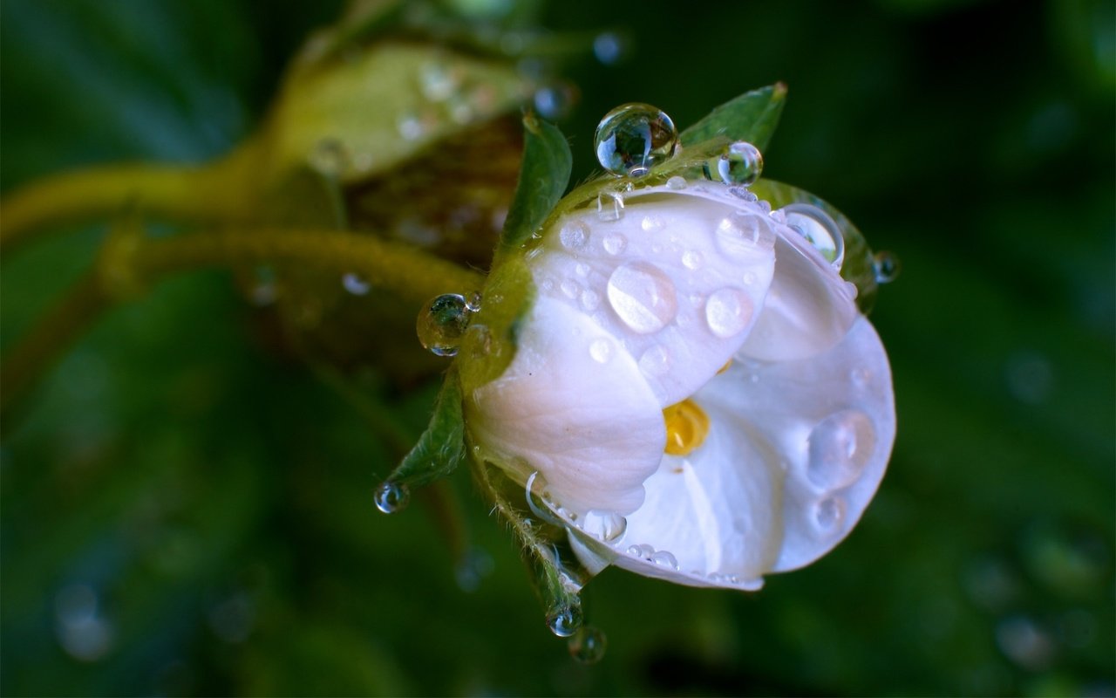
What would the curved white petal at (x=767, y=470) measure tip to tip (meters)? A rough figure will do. Roughly 0.01 m.
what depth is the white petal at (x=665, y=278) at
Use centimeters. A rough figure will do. Roughly 5 cm.
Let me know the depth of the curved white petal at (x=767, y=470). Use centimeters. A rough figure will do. Roughly 6 cm.
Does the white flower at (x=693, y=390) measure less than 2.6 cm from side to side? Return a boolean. True
